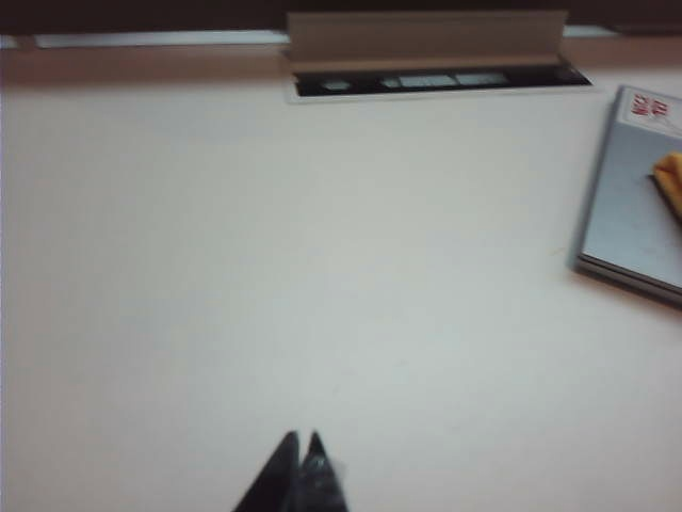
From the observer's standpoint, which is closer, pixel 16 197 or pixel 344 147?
pixel 16 197

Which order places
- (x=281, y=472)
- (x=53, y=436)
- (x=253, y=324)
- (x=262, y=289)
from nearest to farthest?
(x=281, y=472) < (x=53, y=436) < (x=253, y=324) < (x=262, y=289)

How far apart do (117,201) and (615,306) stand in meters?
0.412

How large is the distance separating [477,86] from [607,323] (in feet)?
1.189

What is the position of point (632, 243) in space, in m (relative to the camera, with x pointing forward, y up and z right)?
(0.387, 0.011, 0.225)

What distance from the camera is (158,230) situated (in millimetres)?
397

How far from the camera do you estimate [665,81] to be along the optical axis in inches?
25.33

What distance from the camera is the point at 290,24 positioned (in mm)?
604

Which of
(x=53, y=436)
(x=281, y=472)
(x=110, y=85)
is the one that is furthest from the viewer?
(x=110, y=85)

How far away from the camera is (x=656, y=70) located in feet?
2.187

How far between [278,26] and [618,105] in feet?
1.391

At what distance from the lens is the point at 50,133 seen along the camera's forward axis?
48.4 centimetres

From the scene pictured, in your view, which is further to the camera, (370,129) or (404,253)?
(370,129)

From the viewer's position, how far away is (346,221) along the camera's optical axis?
0.417 metres

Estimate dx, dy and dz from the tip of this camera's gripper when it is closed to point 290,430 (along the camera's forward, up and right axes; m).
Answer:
(0.190, -0.064, -0.026)

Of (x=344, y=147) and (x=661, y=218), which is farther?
(x=344, y=147)

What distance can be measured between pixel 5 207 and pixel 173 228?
0.144 meters

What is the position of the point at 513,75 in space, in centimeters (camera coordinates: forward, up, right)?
(63.1, 23.6, 21.2)

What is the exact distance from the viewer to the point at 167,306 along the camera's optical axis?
34.4 cm

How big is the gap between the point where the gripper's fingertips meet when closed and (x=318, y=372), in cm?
22.2

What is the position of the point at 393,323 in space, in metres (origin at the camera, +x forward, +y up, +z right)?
(0.344, -0.047, 0.031)

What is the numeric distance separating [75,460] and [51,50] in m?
0.555

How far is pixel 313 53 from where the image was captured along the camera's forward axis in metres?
0.629

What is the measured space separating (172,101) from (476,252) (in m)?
0.374

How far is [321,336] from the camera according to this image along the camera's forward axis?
0.333 meters

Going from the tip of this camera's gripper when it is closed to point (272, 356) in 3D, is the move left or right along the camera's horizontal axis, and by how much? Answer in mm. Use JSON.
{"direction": "left", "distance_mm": 42}

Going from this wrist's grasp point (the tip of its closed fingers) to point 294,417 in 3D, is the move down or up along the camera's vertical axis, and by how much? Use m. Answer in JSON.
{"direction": "down", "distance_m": 0.058}
